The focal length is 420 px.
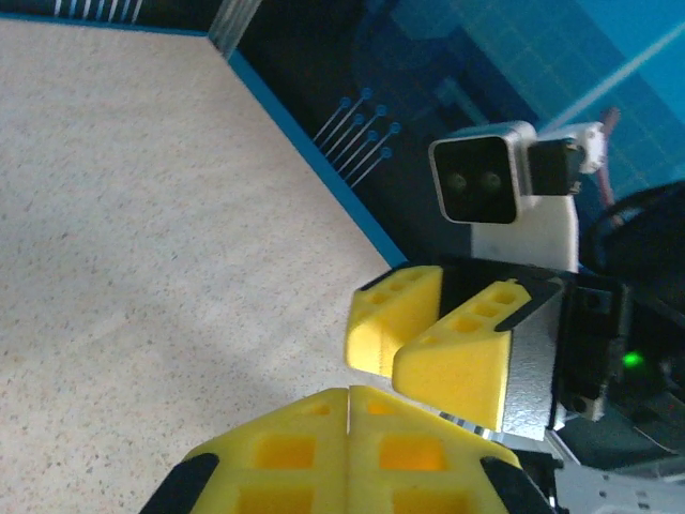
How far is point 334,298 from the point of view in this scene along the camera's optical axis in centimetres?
56.5

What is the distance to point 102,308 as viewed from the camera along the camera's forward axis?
0.373 meters

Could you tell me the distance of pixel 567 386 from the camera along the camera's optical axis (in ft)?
0.574

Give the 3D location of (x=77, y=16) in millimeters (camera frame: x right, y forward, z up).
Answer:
(-359, 559, 325)

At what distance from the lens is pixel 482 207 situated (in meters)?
0.198

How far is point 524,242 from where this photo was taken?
0.199 metres

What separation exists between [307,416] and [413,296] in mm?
114

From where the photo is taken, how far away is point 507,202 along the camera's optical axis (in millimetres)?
188

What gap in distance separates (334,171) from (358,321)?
0.608m

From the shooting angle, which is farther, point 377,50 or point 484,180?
point 377,50

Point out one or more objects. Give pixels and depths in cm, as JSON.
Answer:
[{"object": "speckled tabletop", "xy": [140, 214], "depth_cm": 44.8}]

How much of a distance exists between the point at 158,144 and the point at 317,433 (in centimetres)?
53.1

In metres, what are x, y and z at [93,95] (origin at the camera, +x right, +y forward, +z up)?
(-0.299, 0.496, 0.193)

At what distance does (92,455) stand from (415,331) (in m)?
0.281

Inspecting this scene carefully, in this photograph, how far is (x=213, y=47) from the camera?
0.712 m

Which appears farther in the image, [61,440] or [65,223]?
[65,223]

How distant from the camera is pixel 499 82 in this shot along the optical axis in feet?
1.891

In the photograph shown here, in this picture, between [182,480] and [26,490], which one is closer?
[182,480]
